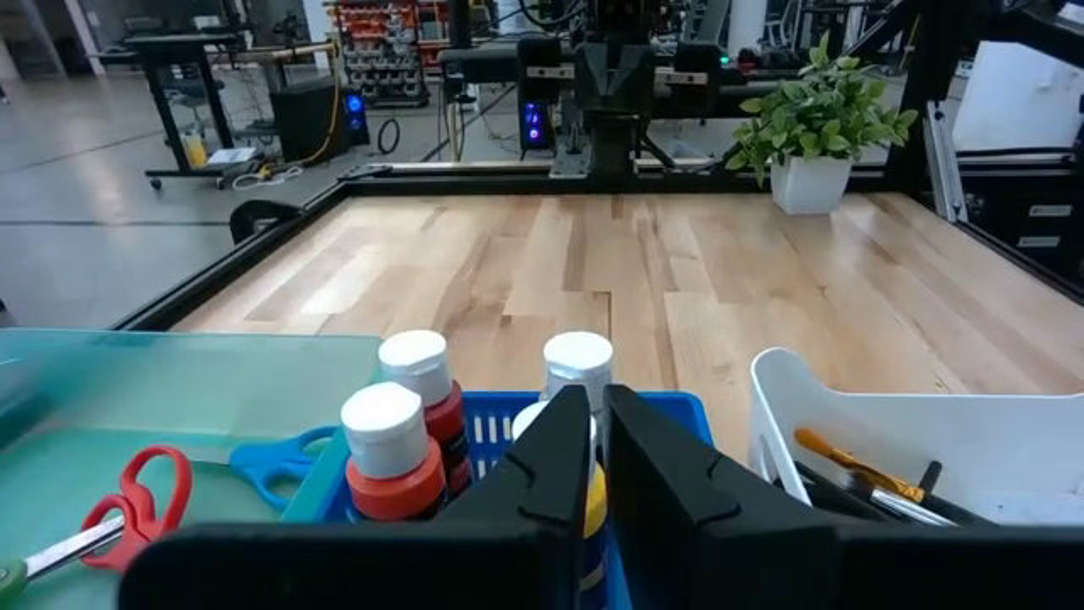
Edge to edge, how wide is the white cap seen at [381, 409] in mm?
24mm
If I'm looking through this camera, how far away is the white cap seen at [381, 409] in mm?
184mm
